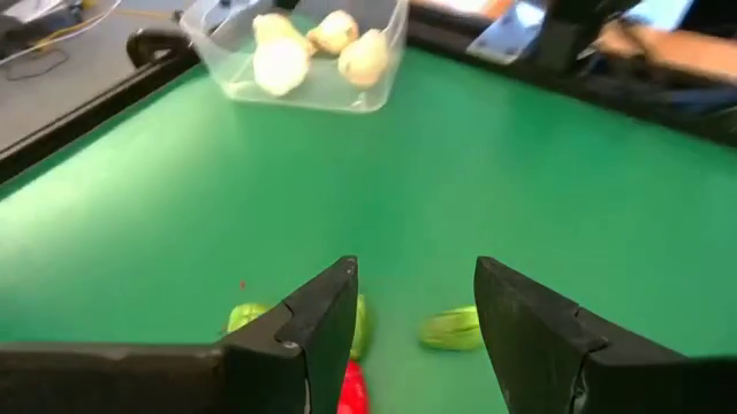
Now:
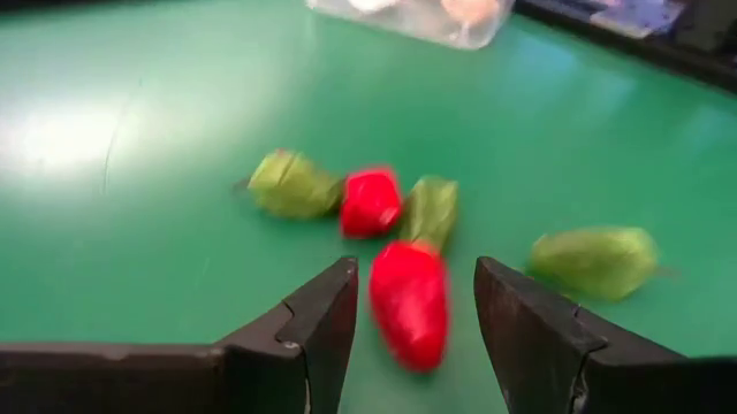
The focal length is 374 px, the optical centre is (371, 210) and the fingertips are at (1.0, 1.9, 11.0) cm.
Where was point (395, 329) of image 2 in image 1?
out of view
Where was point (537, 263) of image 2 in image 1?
[423, 341]
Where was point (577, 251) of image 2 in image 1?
[444, 330]
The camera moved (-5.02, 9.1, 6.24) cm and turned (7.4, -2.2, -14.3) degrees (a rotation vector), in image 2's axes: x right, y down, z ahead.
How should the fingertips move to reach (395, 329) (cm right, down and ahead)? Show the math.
Same point in image 1: out of view, so can't triangulate
Depth ≈ 11.6 cm
Right of the camera = (x - centre x) * depth / focal length = (395 - 371) * 11.6 / 374 = 0.7 cm
Down from the camera = (y - centre y) * depth / focal length = (329 - 210) * 11.6 / 374 = 3.7 cm
From the fingertips = (right, down, depth) - fingertips = (0.7, 3.7, 11.6) - (1.0, 1.9, 11.0) = (-0.3, 1.8, 0.6) cm
Between the fingers? no
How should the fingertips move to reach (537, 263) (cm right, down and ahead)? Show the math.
Same point in image 1: (423, 341)
Lens distortion: small
With the camera's turn undone = (423, 341) rotated by (-7.4, 2.2, 14.3) degrees = (399, 410)
Disparity in y = 410 - 263 = 147 px
Pixels from centre = 410 - 210 = 200 px
Depth = (focal length * move down - pixels from centre * move ahead) / disparity = (374 * 9.1 - 200 * 6.24) / 147 = (3403.4 - 1248) / 147 = 2155.4 / 147 = 14.7 cm
Right of the camera = (x - centre x) * depth / focal length = (537 - 371) * 14.7 / 374 = 6.5 cm
Down from the camera = (y - centre y) * depth / focal length = (263 - 210) * 14.7 / 374 = 2.1 cm
From the fingertips = (right, down, depth) - fingertips = (6.5, 2.1, 14.7) - (1.0, 1.9, 11.0) = (5.5, 0.2, 3.7) cm
Between the fingers? no
